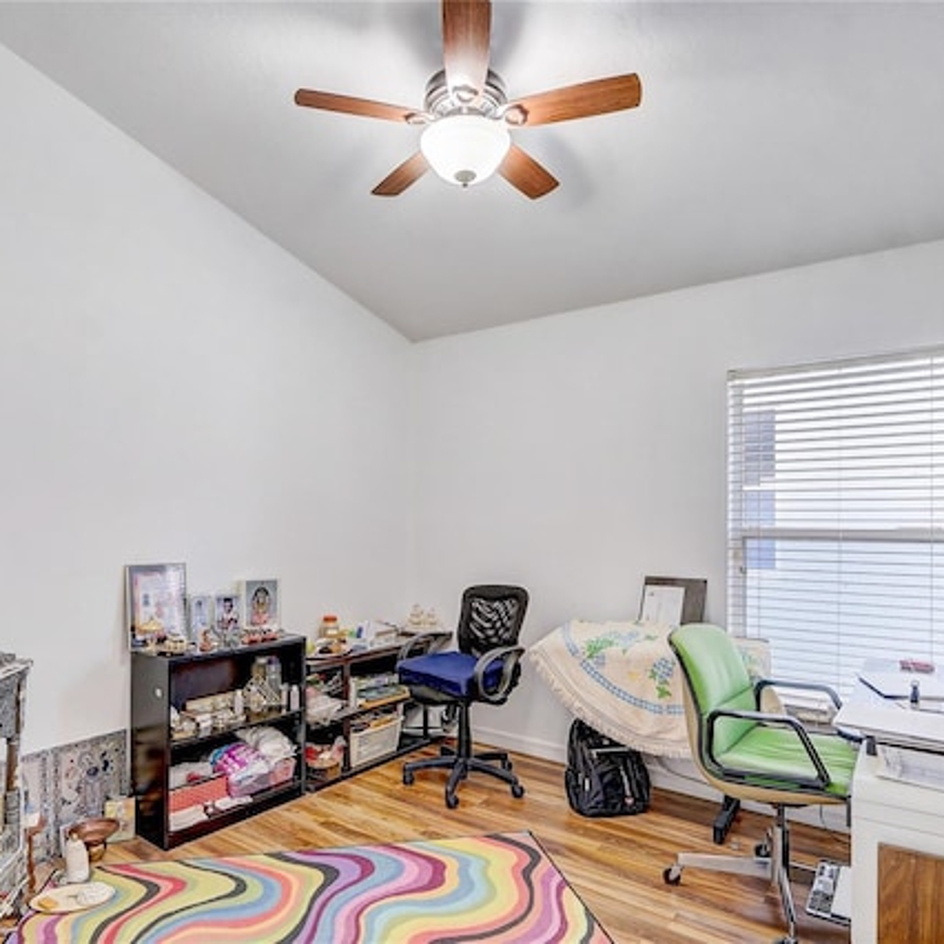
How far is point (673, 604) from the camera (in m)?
3.481
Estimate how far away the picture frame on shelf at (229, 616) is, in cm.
343.6
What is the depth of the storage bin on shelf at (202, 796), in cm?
306.1
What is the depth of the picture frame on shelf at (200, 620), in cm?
332.6
